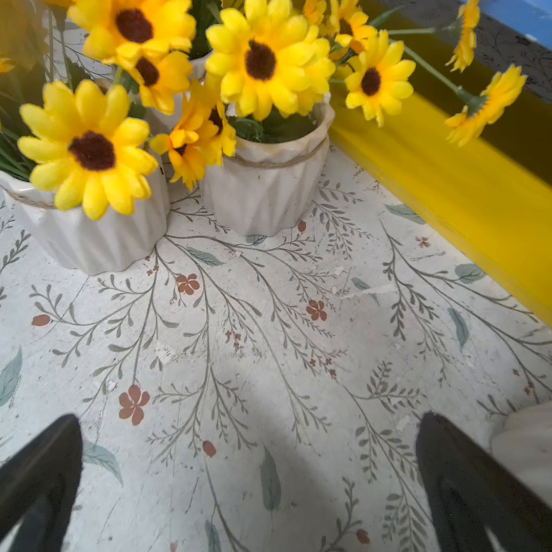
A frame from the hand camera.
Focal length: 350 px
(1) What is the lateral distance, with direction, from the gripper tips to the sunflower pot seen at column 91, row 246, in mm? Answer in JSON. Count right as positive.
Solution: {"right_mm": -102}
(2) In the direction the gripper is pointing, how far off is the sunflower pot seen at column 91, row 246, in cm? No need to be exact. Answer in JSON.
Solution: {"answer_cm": 12}
